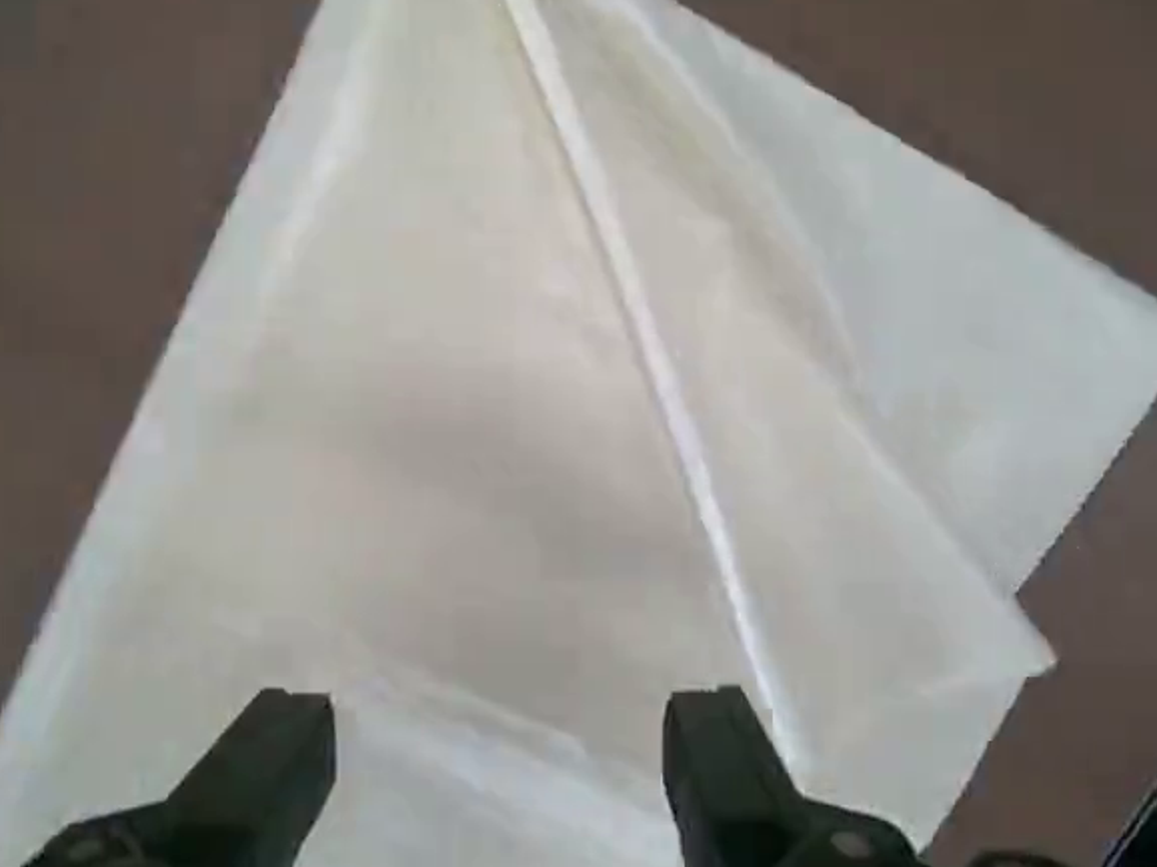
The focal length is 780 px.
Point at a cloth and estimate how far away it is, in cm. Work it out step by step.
Location: (595, 381)
Edge pixels: (162, 362), (990, 735)
Size in pixels = √((990 - 162)² + (735 - 362)²) = 908 px
Real size ≈ 47.0 cm
Depth = focal length × real size / size in pixels = 780 × 47.0 / 908 = 40.4 cm
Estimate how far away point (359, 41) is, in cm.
34.2
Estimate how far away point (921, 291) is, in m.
0.370
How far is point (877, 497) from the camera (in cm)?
38.8
